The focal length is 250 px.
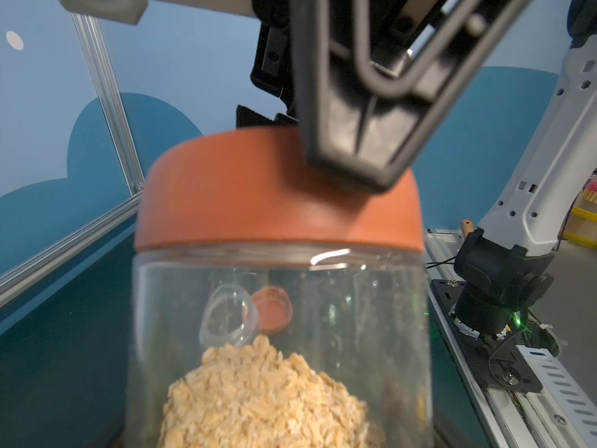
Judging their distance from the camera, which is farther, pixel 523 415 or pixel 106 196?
pixel 106 196

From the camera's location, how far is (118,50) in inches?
21.17

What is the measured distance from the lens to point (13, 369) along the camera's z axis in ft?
0.962

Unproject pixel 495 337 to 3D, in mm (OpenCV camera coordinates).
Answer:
(283, 156, 388)

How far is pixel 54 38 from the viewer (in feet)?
1.438

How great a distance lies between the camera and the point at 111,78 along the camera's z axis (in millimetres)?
549

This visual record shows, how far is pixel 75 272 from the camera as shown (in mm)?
466

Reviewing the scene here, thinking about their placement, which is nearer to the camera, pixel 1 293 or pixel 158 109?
pixel 1 293

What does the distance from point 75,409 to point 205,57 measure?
612 millimetres

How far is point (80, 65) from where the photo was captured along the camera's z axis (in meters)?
0.488

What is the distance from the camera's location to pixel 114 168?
58.5 centimetres

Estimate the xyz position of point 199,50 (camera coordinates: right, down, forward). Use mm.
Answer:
(-215, -342, 536)

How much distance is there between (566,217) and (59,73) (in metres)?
0.801

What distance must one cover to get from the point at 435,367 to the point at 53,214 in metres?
0.715

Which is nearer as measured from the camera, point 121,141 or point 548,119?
point 548,119

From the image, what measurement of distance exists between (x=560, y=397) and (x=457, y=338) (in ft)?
0.370

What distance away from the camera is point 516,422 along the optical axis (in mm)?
310

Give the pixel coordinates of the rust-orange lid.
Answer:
(259,202)
